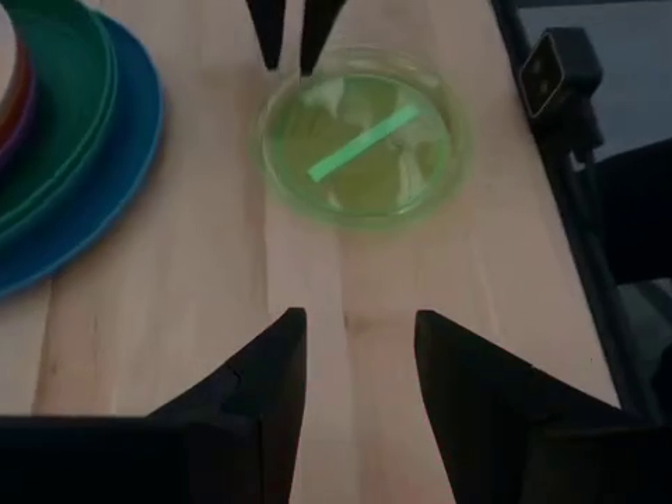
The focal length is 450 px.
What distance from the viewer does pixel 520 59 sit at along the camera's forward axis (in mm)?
367

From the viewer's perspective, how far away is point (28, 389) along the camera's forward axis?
0.849 feet

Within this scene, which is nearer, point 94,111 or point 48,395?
point 48,395

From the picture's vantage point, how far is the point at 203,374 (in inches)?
10.43

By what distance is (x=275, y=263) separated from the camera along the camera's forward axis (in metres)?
0.295

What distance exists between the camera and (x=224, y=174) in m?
0.323

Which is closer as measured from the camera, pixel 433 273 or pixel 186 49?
pixel 433 273

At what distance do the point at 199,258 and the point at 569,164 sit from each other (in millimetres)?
264

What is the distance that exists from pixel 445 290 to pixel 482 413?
0.223 meters

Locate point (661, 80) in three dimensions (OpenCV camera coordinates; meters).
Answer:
(1.042, -0.549, 1.463)

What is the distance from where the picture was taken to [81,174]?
0.280m

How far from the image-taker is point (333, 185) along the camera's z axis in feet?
1.050

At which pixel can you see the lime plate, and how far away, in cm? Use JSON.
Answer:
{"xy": [357, 147], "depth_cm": 33.4}

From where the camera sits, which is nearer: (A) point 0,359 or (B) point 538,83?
(A) point 0,359

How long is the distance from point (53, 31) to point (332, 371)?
1.078 feet

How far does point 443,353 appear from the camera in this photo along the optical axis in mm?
86

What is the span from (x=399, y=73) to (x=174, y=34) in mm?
194

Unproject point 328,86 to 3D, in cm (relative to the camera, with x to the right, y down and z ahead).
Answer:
(-0.6, -13.0, 35.7)
